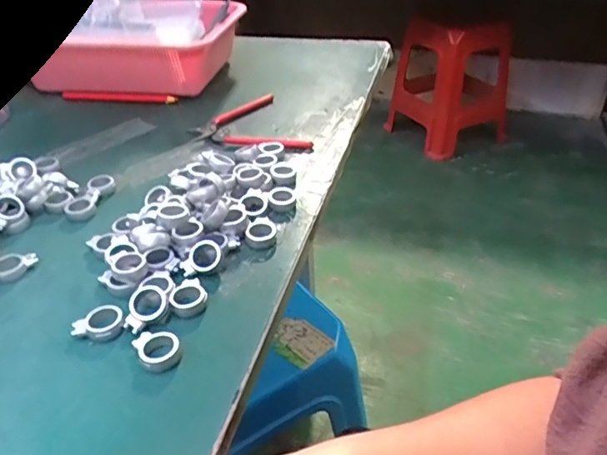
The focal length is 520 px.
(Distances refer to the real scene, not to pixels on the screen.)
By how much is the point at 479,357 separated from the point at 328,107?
83.9 centimetres

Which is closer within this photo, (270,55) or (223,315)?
(223,315)

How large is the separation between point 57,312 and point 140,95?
0.392 meters

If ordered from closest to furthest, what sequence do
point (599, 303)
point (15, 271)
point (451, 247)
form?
point (15, 271) < point (599, 303) < point (451, 247)

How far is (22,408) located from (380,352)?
1009mm

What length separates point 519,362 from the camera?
122.6 cm

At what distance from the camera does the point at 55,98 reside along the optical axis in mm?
705

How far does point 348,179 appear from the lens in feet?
5.795

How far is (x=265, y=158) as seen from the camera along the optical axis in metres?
0.532

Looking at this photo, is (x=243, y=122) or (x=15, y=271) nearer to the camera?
(x=15, y=271)

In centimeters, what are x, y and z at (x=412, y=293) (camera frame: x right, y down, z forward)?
(29.3, 17.8, 140.3)

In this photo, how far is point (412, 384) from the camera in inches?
46.60

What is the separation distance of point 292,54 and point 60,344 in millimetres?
611

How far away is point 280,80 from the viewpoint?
30.21 inches

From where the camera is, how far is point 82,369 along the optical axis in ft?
1.101

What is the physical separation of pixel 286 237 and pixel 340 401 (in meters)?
0.348

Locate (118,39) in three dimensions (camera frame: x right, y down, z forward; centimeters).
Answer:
(-22.5, -22.9, 63.4)

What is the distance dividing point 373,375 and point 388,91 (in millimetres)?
1269

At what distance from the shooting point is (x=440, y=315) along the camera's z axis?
4.378 feet

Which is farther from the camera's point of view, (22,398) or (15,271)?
(15,271)

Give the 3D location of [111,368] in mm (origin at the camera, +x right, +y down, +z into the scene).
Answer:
(-123, 90, 334)

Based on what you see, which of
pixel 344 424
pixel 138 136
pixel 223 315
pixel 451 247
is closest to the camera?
pixel 223 315

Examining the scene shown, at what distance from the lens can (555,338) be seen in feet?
4.177
